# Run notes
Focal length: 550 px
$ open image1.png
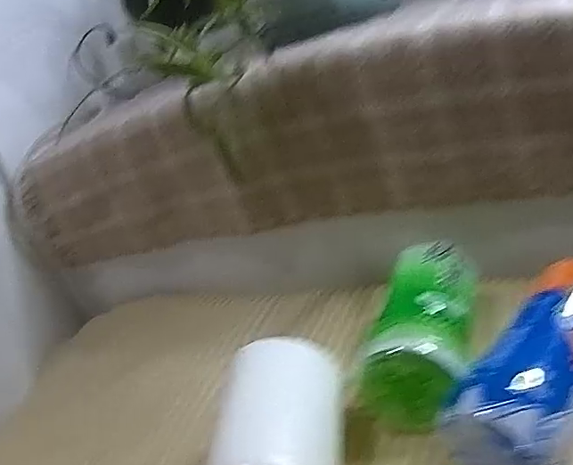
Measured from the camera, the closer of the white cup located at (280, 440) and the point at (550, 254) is the white cup located at (280, 440).
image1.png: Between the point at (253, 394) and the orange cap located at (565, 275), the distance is 184 millimeters.
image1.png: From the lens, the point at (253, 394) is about 286 millimeters away.
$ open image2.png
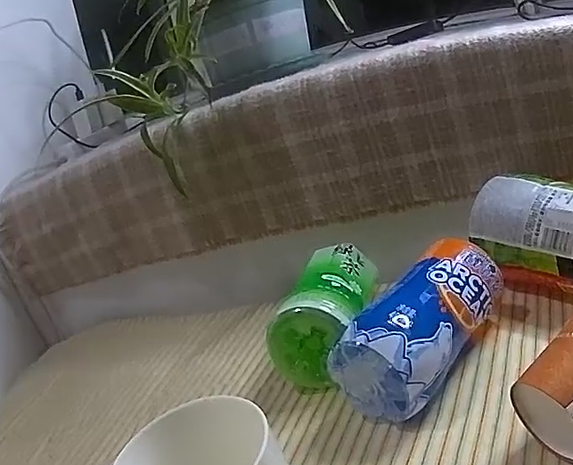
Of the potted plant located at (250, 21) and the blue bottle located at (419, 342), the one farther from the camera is the potted plant.
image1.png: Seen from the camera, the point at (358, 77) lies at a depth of 377 millimeters.
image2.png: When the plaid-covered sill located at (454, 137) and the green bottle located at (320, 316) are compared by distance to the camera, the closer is the green bottle.
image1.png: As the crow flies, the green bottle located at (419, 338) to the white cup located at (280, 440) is 91 millimeters.
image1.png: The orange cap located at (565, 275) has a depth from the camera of 274 millimeters.
